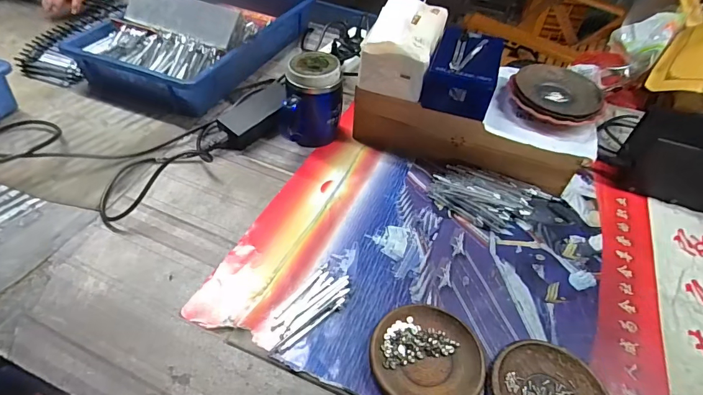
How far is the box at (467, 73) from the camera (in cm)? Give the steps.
Edges: (472, 33), (451, 114)
Real span ≈ 12.4 cm
Span in pixels = √((472 − 451)² + (114 − 33)²) = 84 px
Focal length ≈ 400 px
Depth = focal length × real span / span in pixels = 400 × 12.4 / 84 = 59.0 cm
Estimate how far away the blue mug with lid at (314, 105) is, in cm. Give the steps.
Edges: (318, 51), (307, 147)
Real span ≈ 15.1 cm
Span in pixels = √((318 − 307)² + (147 − 51)²) = 97 px
Depth = focal length × real span / span in pixels = 400 × 15.1 / 97 = 62.3 cm
